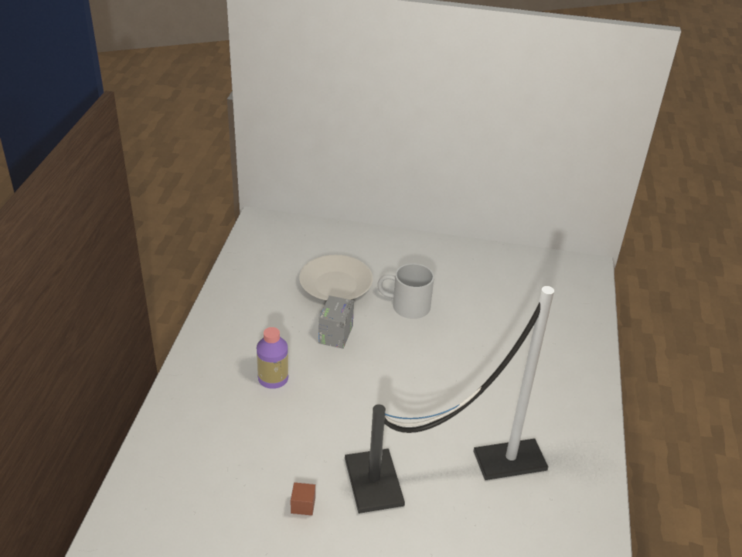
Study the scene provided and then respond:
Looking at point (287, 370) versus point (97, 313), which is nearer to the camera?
point (287, 370)

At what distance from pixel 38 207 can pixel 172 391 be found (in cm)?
46.7

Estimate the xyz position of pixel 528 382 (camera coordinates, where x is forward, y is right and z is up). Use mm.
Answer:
(1433, 256, -169)

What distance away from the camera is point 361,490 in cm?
149.2

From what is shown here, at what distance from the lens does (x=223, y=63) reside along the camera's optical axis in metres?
4.471

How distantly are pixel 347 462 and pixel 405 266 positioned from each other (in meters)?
0.487

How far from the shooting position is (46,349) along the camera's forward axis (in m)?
1.887

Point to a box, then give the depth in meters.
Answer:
(335, 322), 1.737 meters

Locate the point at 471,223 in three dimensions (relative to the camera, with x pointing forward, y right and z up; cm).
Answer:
(206.6, 23.6, 12.8)

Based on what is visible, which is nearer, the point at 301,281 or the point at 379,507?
the point at 379,507

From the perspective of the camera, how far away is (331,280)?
1938 millimetres

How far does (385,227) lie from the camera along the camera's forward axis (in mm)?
2106

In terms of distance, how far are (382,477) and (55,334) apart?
843mm

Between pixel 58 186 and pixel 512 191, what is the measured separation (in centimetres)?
98.2

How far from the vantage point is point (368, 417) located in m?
1.640

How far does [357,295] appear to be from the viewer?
1.880 m

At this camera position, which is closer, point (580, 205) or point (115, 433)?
point (580, 205)

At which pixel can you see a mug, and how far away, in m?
(410, 296), 1.821 m

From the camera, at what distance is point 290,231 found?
2078 mm
